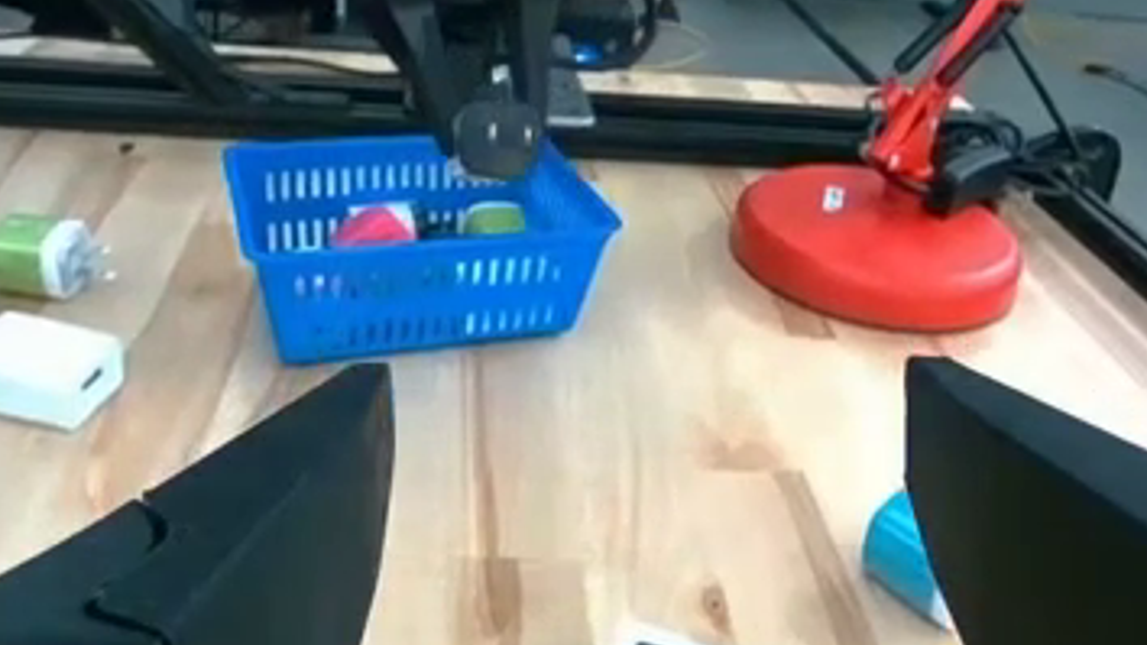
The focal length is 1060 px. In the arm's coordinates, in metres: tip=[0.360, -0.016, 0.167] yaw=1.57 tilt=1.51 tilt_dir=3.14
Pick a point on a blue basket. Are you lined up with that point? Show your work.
Blue basket: at (364, 299)
Where the gripper would land, going straight down: below the picture
Error right in the picture ≈ -0.085 m
Error up in the picture ≈ 0.279 m
Picture right, in the arm's axes = (cos(yaw), sin(yaw)) = (cos(1.57), sin(1.57)) = (0.001, 1.000)
Picture up, in the arm's axes = (-sin(yaw), cos(yaw)) = (-1.000, 0.001)
Move = error right × picture right + error up × picture up = -0.085 × (0.001, 1.000) + 0.279 × (-1.000, 0.001) = (-0.279, -0.085) m
New position = tip + move = (0.360, -0.016) + (-0.279, -0.085) = (0.081, -0.101) m
Length of the move = √((-0.279)² + (-0.085)²) = 0.292 m
Lined up (within 0.02 m)? 0.292 ≥ 0.02, so no
